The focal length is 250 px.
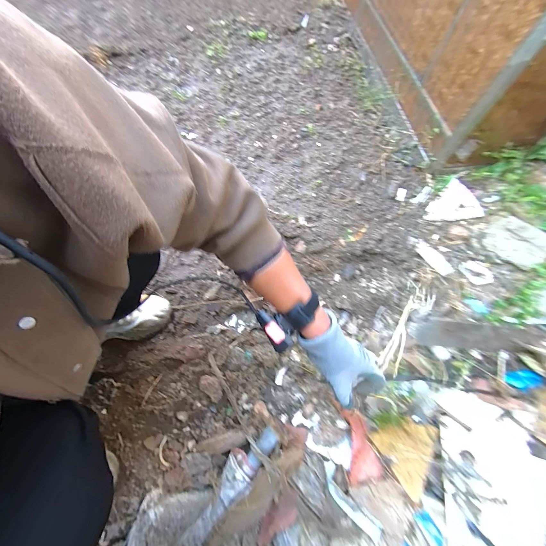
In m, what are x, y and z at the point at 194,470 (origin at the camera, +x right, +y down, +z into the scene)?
(-0.148, 0.371, 0.477)

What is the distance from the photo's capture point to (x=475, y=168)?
736 millimetres

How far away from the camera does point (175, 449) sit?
52.0cm

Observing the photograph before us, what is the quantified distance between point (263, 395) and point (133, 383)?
277mm

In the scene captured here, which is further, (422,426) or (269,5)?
(269,5)

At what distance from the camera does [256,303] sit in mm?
630

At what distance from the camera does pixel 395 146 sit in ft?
2.605

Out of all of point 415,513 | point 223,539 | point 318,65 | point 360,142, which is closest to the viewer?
point 223,539

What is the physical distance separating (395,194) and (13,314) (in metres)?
0.836

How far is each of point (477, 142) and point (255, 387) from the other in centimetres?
83.3

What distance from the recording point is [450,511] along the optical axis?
40.2 cm

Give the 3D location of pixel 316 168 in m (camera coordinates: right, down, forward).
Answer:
(0.140, -0.333, 0.810)

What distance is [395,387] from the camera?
1.798ft

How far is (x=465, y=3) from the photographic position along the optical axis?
23.89 inches

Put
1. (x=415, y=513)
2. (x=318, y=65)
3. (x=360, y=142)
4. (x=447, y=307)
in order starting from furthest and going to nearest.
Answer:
(x=318, y=65)
(x=360, y=142)
(x=447, y=307)
(x=415, y=513)

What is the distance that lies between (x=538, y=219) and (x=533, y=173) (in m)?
0.172

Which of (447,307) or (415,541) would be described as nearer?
(415,541)

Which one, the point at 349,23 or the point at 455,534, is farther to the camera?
the point at 349,23

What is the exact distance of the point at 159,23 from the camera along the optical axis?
1.155m

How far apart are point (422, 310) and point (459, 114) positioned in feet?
1.706

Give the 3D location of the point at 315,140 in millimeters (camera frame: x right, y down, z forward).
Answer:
(142, -443, 848)

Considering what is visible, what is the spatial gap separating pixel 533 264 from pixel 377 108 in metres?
0.679

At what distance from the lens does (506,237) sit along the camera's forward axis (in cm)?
63.0
